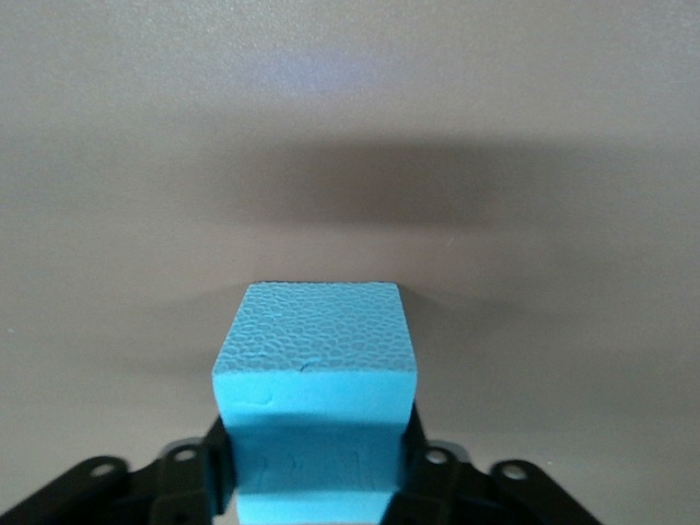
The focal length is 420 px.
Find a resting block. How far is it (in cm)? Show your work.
Position in the image: (314, 374)
Opposite edges: (218, 403), (411, 403)
Apparent span = 411 − 218 = 193 px
Physical span ≈ 5.5 cm
Depth = focal length × physical span ÷ apparent span = 420 × 5.5 ÷ 193 = 12.0 cm
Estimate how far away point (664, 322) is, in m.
0.181
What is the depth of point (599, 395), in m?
0.196
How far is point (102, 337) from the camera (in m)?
0.186
